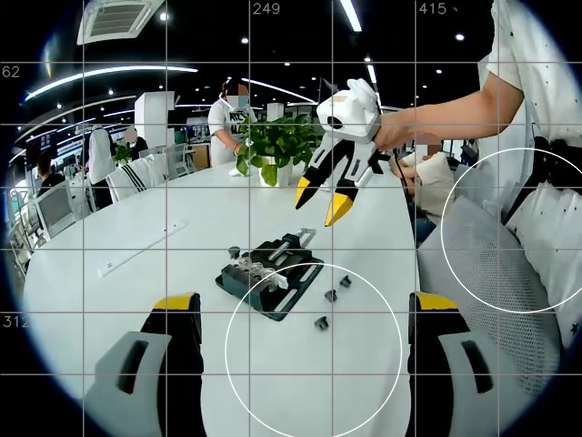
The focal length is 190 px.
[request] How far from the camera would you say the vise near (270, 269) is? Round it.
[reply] 10 inches
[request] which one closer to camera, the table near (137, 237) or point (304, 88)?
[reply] The table near (137, 237)
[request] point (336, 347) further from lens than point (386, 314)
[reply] No
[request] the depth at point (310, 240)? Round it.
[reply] 17 inches
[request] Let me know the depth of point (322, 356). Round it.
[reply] 7 inches
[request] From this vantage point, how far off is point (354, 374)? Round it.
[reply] 6 inches
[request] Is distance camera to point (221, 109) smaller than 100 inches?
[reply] Yes
